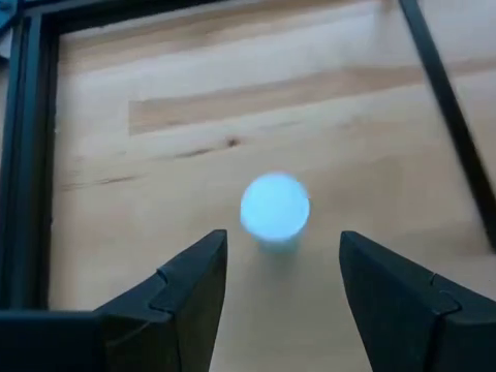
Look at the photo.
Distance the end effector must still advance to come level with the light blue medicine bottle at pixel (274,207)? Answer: 3.3 cm.
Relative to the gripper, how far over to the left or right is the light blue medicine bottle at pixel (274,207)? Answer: 0.4 cm to the left.
